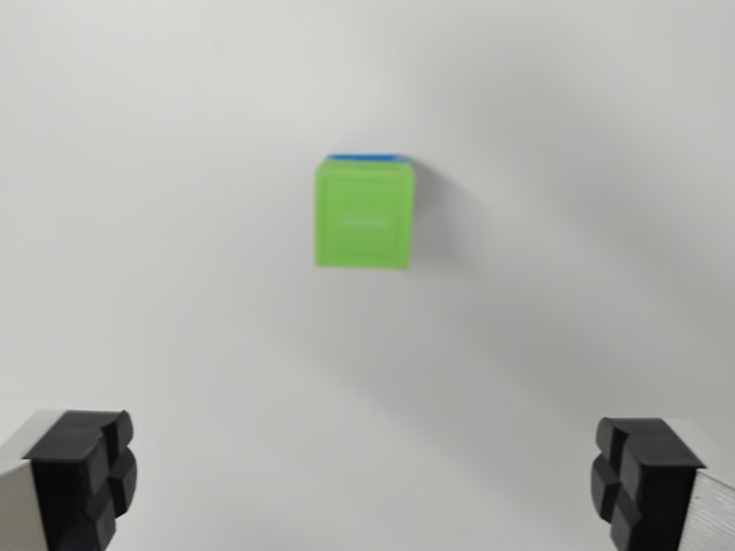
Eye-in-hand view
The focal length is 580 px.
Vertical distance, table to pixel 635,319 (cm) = 0.0
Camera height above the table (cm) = 42.6
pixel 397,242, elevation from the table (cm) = 10.8
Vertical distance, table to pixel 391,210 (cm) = 10.8
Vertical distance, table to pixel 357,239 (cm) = 10.9
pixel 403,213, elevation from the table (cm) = 10.7
